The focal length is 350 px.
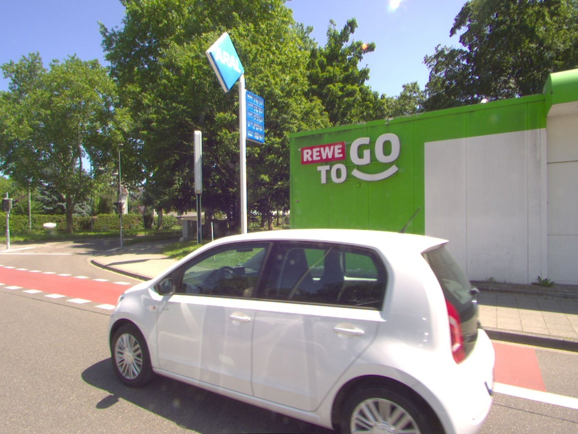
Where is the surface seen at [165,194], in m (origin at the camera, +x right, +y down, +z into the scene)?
(-7.83, -1.40, 22.16)

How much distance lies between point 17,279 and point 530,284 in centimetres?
1281

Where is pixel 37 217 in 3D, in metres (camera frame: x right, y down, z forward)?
(-37.17, 0.12, 50.29)

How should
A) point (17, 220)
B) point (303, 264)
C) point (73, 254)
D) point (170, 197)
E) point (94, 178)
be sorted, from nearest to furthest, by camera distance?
point (303, 264) < point (73, 254) < point (170, 197) < point (94, 178) < point (17, 220)

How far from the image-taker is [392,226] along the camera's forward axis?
8928mm

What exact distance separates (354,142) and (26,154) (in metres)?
35.6

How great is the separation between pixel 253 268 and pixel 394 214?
5.54m

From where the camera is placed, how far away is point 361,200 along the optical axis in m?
9.28

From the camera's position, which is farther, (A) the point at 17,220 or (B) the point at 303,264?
(A) the point at 17,220

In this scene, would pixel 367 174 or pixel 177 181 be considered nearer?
pixel 367 174

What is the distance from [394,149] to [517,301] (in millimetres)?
4034

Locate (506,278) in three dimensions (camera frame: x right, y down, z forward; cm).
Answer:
(460, 125, 777)

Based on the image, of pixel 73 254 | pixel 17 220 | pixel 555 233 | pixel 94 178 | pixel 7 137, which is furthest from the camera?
pixel 17 220

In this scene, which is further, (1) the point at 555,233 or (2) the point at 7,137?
(2) the point at 7,137

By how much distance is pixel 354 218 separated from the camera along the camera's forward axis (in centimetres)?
938

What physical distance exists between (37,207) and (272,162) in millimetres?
49749

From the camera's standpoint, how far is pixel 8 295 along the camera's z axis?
7.49 meters

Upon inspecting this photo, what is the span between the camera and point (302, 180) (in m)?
10.1

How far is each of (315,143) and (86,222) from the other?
187 feet

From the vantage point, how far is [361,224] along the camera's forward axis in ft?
30.4

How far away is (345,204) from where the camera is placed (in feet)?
31.2

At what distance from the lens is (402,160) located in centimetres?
879

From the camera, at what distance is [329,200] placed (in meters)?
9.71
